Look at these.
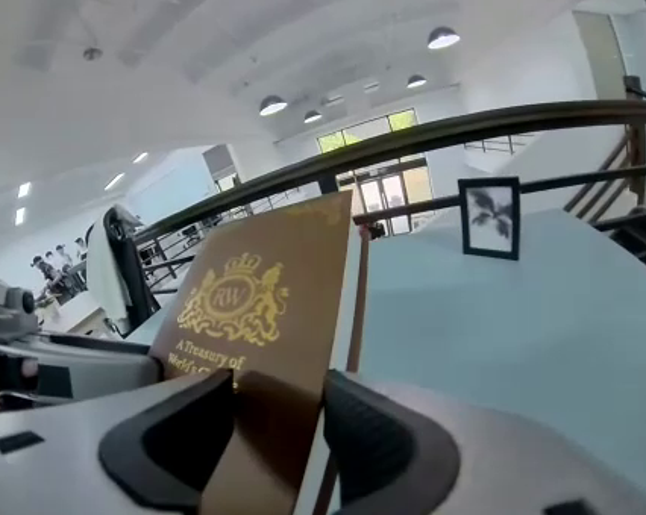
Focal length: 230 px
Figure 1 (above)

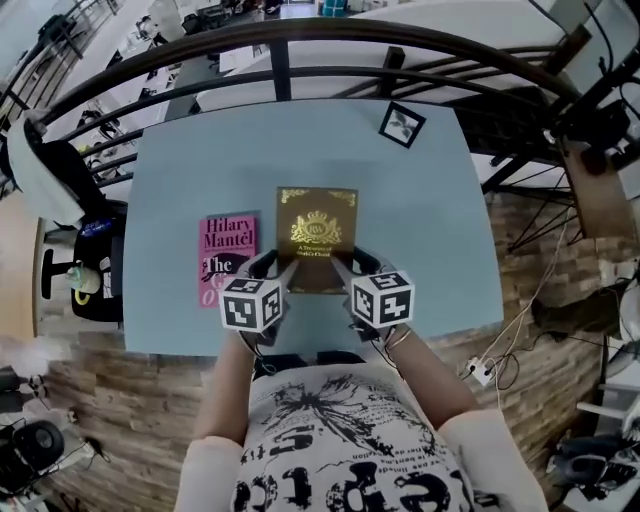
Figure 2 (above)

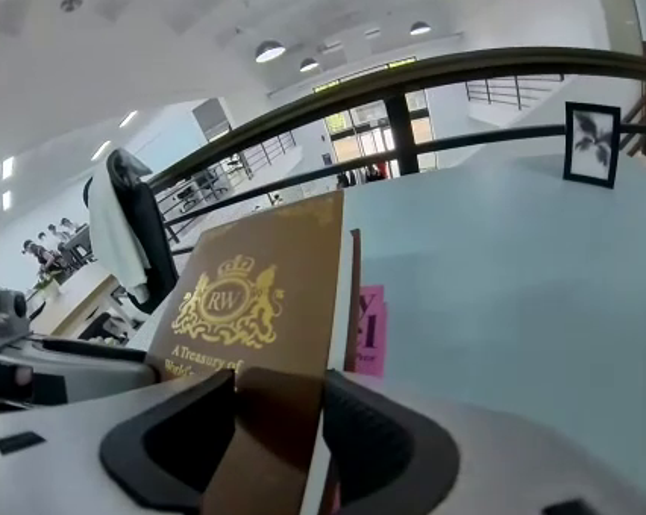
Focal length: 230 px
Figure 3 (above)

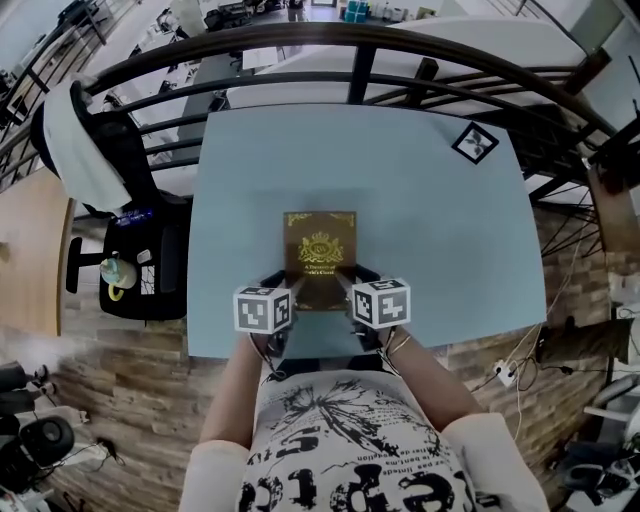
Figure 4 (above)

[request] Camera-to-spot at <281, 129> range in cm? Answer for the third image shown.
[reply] 66.3
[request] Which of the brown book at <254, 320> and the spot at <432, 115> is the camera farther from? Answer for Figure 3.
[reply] spot at <432, 115>
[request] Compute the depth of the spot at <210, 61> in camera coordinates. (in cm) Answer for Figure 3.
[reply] 350.0
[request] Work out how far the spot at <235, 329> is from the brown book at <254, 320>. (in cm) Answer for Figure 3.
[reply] 1.3
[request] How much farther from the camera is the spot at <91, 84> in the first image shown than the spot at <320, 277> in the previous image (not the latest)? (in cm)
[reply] 160.1
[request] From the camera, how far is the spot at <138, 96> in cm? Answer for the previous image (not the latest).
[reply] 242.2
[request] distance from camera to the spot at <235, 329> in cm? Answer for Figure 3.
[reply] 12.1
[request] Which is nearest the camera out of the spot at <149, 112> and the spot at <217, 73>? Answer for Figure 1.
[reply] spot at <149, 112>
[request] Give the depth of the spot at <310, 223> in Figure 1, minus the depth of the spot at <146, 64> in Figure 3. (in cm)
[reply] -218.0
